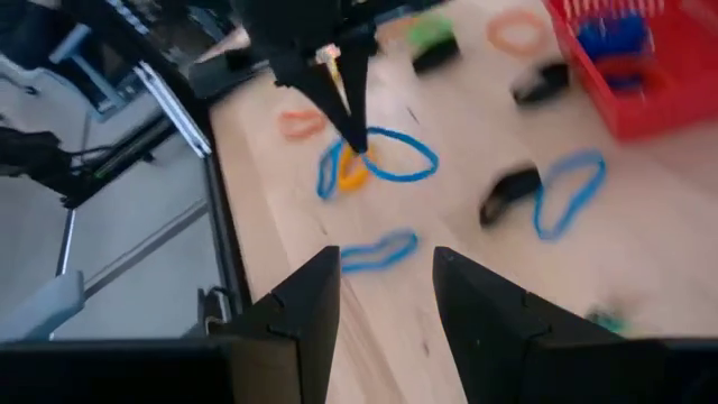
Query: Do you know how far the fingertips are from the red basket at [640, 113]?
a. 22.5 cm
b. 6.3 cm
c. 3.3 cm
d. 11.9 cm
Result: a.
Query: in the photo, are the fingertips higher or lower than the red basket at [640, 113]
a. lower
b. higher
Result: a.
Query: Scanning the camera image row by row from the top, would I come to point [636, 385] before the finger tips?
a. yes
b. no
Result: b.
